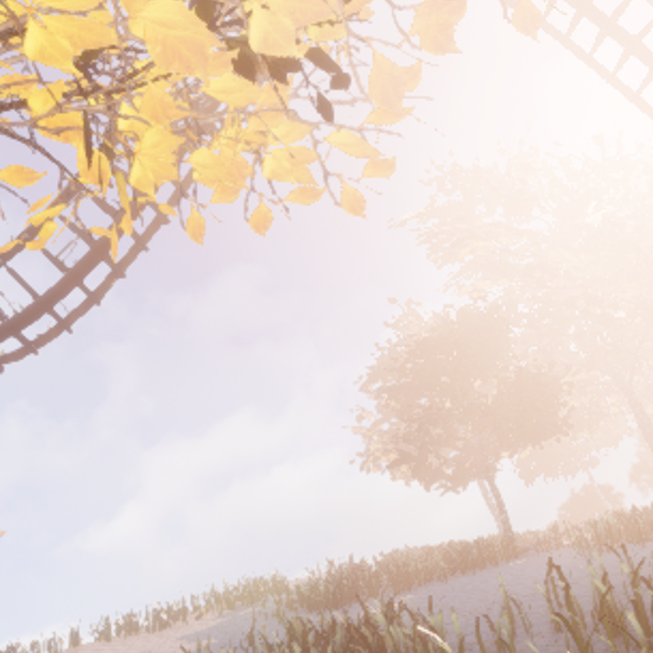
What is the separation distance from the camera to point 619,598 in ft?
37.4

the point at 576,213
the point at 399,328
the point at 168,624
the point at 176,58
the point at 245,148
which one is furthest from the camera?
the point at 399,328

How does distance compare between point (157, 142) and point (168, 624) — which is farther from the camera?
point (168, 624)

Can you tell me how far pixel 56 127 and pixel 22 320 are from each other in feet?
38.4

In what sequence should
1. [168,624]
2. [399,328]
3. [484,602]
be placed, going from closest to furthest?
[484,602] < [168,624] < [399,328]

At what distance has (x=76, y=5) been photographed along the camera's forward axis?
4.04m

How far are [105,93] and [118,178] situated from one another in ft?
2.67

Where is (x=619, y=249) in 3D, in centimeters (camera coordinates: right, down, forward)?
(1534, -392, 3476)

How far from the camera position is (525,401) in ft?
99.0

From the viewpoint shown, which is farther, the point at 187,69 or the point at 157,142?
the point at 157,142

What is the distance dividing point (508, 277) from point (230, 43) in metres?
37.6

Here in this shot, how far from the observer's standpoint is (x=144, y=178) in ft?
17.8

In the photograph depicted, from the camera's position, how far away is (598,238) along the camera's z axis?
35.3 metres

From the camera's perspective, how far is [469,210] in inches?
1817

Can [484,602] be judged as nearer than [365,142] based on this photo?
No

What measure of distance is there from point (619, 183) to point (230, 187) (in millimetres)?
40988

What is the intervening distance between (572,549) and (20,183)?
78.9ft

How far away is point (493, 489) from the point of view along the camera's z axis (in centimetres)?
3109

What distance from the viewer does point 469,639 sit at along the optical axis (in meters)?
11.9

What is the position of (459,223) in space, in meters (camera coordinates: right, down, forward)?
(9.14, -6.77, 46.06)

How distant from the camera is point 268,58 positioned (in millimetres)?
4880

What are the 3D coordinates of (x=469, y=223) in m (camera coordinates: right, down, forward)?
(9.76, -6.71, 45.57)

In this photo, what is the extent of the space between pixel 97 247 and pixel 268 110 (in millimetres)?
11745
